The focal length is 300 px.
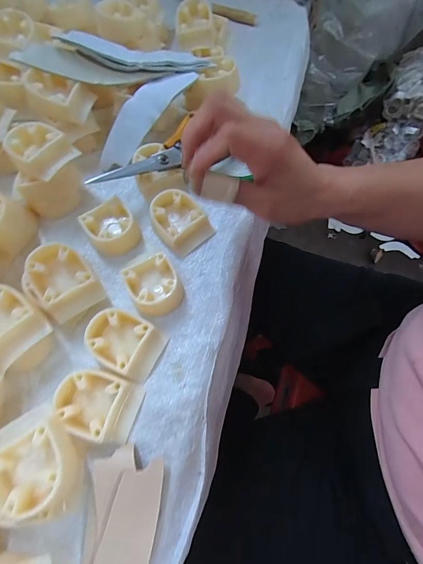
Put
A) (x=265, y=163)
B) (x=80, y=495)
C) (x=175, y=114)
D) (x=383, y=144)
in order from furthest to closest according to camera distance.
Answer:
(x=383, y=144), (x=175, y=114), (x=80, y=495), (x=265, y=163)

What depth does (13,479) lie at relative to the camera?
7.88 inches

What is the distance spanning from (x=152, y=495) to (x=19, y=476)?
90 millimetres

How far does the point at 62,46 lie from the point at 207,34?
17.5cm

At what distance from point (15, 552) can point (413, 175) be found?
424mm

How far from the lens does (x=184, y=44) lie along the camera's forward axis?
39.2 cm

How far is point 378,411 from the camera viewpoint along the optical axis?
0.293m

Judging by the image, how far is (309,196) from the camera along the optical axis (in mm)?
222

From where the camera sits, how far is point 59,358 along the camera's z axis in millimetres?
261

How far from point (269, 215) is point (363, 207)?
88 millimetres

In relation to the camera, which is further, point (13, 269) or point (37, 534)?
point (13, 269)

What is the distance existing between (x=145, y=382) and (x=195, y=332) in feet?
0.193

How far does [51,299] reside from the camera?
0.245 metres

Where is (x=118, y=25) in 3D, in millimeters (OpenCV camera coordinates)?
(-104, -289, 341)

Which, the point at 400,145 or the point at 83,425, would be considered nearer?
the point at 83,425

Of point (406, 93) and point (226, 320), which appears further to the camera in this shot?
point (406, 93)

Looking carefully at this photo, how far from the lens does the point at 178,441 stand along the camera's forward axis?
0.775ft

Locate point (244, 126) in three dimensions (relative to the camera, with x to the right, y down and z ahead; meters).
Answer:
(0.021, -0.099, 0.192)

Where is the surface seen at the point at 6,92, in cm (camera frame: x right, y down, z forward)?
(-23.2, -21.4, 34.4)

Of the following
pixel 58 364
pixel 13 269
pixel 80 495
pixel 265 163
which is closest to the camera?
pixel 265 163

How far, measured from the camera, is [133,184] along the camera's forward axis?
32.4cm

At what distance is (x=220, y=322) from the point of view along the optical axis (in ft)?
0.890

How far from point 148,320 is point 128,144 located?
193 millimetres
